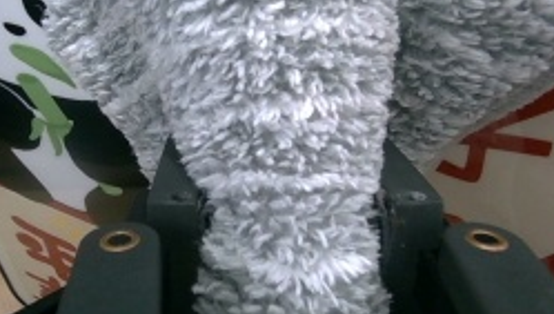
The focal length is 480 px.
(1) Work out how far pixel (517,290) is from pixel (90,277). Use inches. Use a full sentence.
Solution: As the crow flies, pixel (517,290) to pixel (90,277) is 2 in.
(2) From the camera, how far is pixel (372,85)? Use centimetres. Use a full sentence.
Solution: From the viewpoint of this photo, pixel (372,85) is 8 cm away.
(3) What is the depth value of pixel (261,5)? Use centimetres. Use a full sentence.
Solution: The z-distance from the camera to pixel (261,5) is 7 cm.
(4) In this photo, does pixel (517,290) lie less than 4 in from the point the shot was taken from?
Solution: yes
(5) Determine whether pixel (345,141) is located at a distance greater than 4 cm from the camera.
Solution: yes
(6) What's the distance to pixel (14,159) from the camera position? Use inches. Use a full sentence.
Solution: Along the camera's viewing axis, pixel (14,159) is 8 in out.
